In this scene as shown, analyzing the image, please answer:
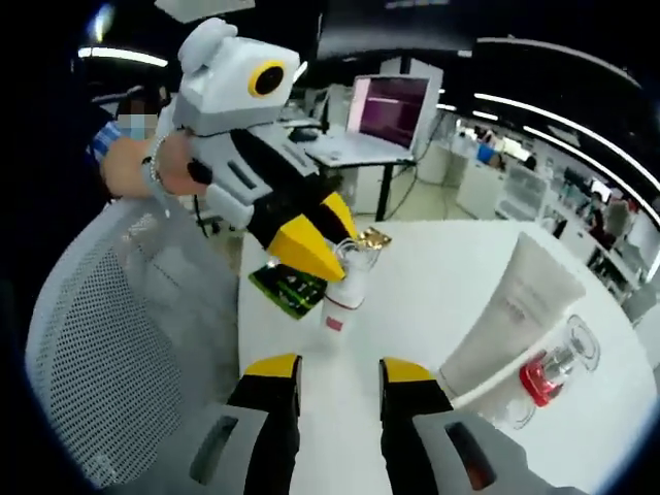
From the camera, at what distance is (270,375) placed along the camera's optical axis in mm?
79

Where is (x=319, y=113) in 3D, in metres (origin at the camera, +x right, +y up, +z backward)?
(-0.155, 0.920, -1.173)

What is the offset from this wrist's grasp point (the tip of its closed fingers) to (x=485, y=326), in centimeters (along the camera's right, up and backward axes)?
(9.3, 0.5, -0.4)

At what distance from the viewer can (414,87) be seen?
0.427 metres

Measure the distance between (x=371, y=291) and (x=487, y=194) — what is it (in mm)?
2527

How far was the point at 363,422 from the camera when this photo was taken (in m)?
0.167

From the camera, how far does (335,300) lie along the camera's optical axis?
152mm

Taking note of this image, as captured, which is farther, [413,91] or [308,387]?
[413,91]

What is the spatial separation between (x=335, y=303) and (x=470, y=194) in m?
2.806

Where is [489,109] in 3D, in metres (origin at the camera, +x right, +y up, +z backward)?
(3.116, 3.166, -3.070)

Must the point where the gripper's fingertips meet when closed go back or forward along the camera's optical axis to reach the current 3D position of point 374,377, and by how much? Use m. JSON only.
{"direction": "forward", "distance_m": 0.081}

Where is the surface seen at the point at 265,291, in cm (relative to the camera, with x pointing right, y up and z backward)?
(-11.1, -4.8, -29.5)

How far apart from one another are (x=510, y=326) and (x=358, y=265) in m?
0.115

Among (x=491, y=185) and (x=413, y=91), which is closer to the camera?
(x=413, y=91)

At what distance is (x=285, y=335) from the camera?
0.795 feet

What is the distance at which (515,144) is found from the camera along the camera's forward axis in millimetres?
2931

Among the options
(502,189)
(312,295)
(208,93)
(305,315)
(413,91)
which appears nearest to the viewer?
(208,93)

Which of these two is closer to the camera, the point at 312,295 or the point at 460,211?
the point at 312,295

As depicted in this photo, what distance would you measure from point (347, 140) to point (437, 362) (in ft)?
2.069

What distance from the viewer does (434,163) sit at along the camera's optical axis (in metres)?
2.988

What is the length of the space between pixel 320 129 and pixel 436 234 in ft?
3.706

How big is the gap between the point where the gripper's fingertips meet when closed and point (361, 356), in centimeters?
11.6

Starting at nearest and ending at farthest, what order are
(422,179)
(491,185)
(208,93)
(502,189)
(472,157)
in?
(208,93) → (502,189) → (491,185) → (472,157) → (422,179)

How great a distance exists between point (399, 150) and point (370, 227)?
0.256m

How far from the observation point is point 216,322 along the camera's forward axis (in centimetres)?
23.0

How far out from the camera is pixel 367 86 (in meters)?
0.565

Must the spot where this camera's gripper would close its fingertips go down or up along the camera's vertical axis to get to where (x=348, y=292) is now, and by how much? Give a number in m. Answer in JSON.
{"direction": "up", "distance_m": 0.032}
